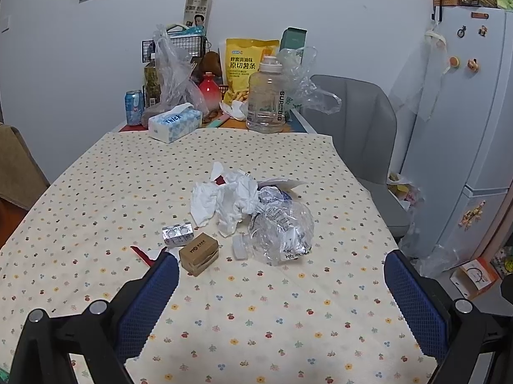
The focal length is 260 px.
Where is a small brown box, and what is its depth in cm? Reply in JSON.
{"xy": [198, 251], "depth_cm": 29.6}
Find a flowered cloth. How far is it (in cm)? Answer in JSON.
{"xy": [238, 314], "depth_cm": 25.9}
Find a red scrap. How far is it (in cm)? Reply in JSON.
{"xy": [141, 252], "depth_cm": 29.2}
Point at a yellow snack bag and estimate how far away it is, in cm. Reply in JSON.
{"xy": [247, 66], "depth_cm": 88.5}
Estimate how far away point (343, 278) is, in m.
0.32
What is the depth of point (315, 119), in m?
1.11
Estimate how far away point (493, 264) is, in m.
1.23
